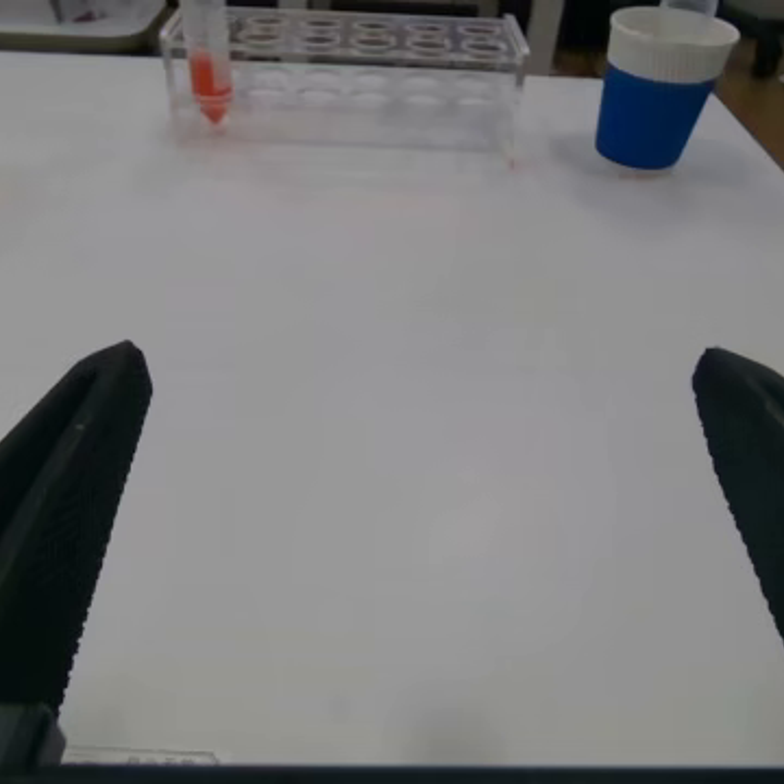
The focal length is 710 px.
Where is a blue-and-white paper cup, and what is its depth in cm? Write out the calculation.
Position in the image: (667, 44)
Edge pixels: (603, 82), (709, 95)
Span in the image = sqrt((709 - 603)^2 + (95 - 82)^2) = 107 px
True span ≈ 6.7 cm
Depth = focal length * true span / span in the image = 710 * 6.7 / 107 = 44.5 cm
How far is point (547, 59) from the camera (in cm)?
171.5
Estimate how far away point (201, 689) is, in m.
0.227
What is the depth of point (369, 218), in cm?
44.0
